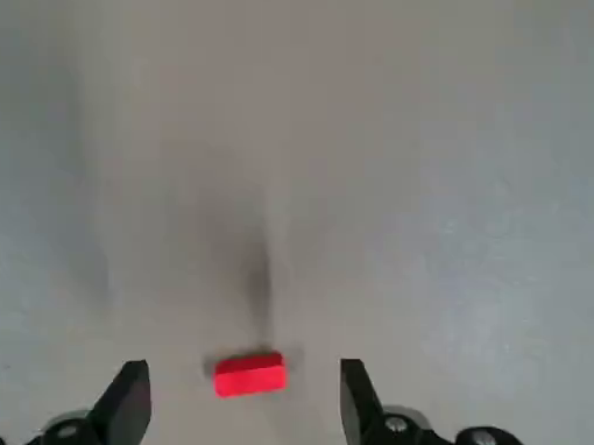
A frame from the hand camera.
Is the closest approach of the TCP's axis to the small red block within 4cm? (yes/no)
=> Yes.
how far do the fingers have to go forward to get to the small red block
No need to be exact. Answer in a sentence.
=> Measured along the approach axis, the fingertips are short of the small red block by 4cm.
